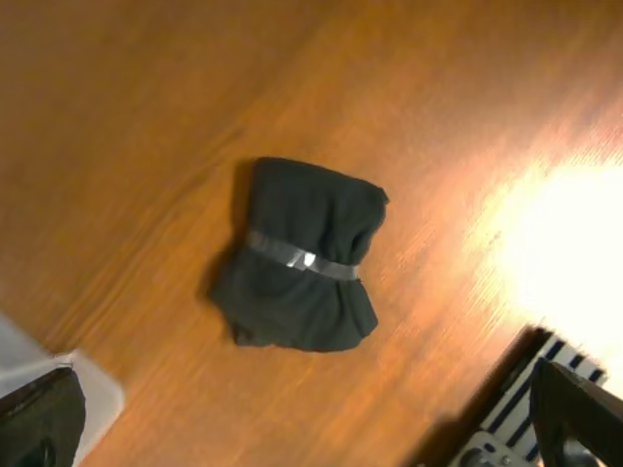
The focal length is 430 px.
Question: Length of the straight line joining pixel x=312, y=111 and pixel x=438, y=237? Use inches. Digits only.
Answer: 6.3

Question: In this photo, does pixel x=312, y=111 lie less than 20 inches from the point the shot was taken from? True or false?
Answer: true

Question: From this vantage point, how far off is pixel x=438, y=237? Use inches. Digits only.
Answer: 15.5

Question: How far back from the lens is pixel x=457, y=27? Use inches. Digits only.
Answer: 15.5

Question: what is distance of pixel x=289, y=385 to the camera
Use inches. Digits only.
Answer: 15.5

